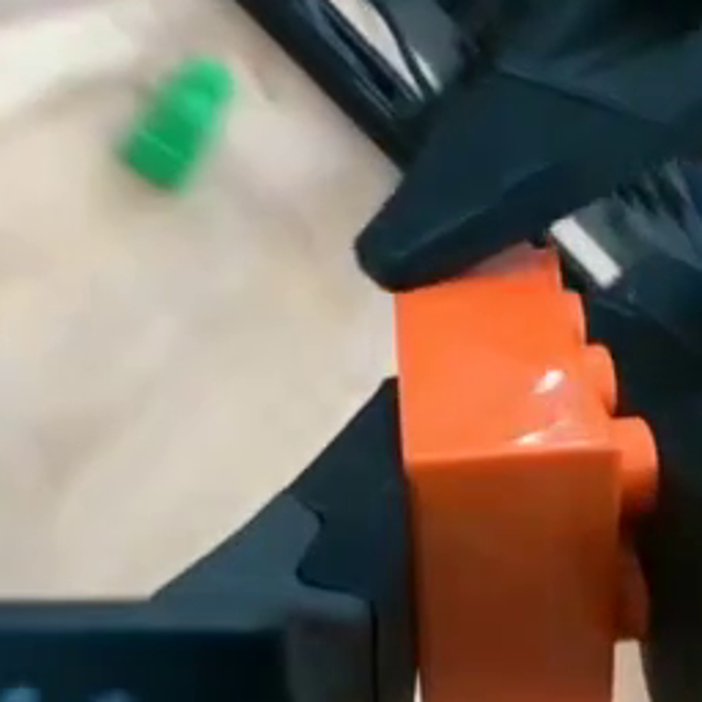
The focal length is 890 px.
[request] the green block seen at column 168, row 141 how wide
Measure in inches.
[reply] 1.3 in
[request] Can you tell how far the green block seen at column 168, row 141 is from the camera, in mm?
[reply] 387 mm
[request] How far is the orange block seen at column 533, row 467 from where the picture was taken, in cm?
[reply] 8.0 cm
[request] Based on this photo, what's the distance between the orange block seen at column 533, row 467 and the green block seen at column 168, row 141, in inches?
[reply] 13.3 in
